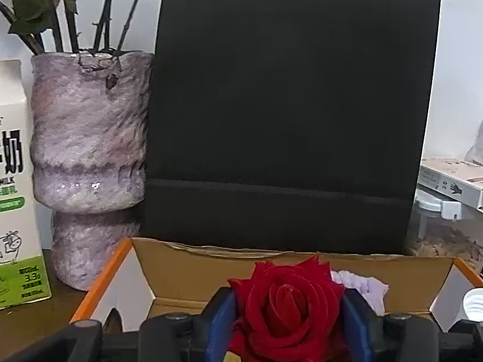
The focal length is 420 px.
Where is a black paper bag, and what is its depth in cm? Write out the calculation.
Pixel: (292, 85)
Endpoints: (150, 98), (424, 126)
Size in pixels = √((424 − 150)² + (126 − 98)²) = 275 px
True size ≈ 24.8 cm
Distance from the camera = focal length × true size ÷ size in pixels = 420 × 24.8 ÷ 275 = 37.9 cm
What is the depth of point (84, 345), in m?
0.082
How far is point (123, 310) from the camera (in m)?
0.315
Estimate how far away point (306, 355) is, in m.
0.131
